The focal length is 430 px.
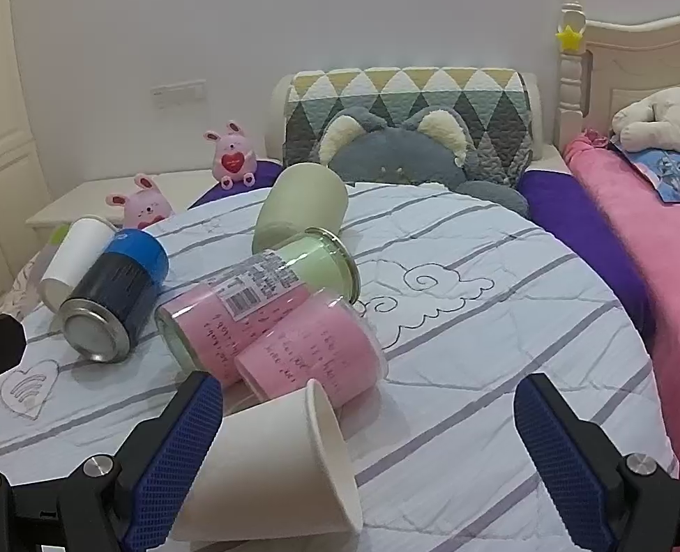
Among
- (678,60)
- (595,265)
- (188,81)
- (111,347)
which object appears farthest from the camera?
(188,81)

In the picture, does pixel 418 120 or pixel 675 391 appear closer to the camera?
pixel 675 391

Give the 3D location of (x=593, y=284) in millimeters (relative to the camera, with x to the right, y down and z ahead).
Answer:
(212, 9, 318)

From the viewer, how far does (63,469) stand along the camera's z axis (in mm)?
210

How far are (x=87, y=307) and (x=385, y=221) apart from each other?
0.302m

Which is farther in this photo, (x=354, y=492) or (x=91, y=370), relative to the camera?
(x=91, y=370)

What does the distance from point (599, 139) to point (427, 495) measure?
120.7 centimetres

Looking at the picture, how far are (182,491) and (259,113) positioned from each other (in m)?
1.393

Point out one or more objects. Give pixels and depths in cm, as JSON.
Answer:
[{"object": "round striped cushion", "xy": [479, 346], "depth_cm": 27.6}, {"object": "white paper cup", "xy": [270, 471], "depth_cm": 14.8}]

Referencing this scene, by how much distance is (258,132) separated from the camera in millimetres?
1364

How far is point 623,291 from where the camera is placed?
53.7 cm

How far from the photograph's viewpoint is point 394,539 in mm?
170

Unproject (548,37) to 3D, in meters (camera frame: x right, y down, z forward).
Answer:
(0.580, -0.673, 0.975)

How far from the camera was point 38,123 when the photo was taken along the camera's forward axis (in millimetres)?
1550

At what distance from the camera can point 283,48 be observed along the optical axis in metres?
1.189

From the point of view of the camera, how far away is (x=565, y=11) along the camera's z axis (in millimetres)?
875

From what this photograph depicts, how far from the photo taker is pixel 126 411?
0.830 feet

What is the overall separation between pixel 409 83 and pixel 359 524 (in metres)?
1.095
